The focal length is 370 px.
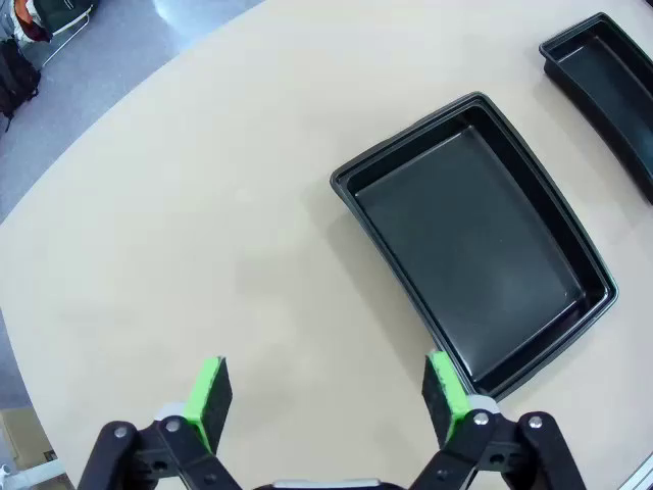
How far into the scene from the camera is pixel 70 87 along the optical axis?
4.744 ft

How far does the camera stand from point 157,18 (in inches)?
56.27

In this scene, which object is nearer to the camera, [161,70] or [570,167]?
[570,167]

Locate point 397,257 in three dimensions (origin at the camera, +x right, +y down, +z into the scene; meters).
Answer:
(0.050, 0.006, 0.260)

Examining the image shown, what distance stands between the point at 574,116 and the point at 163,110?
0.384 m

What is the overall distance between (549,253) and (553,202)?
0.041m

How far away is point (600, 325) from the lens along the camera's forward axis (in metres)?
0.232

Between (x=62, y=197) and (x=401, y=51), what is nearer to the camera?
(x=401, y=51)

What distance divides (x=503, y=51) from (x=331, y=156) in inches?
7.77

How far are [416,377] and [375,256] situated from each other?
92 millimetres

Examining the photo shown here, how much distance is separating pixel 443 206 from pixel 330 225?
0.086 metres

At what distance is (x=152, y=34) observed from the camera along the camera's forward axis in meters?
1.410

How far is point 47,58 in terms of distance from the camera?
1.485m

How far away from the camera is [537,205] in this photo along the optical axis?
248 millimetres

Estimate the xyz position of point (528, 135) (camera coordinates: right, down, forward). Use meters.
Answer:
(0.168, -0.095, 0.266)

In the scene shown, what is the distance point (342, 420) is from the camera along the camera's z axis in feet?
0.808

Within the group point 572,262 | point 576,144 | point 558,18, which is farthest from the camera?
point 558,18

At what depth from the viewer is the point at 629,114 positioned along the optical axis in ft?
0.837

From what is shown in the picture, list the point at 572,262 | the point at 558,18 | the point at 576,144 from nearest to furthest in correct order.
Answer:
1. the point at 572,262
2. the point at 576,144
3. the point at 558,18

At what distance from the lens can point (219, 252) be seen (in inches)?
11.00

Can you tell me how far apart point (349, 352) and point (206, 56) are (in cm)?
30.5

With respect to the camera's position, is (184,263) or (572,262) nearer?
(572,262)

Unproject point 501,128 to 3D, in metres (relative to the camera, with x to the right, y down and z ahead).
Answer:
(0.130, -0.090, 0.243)
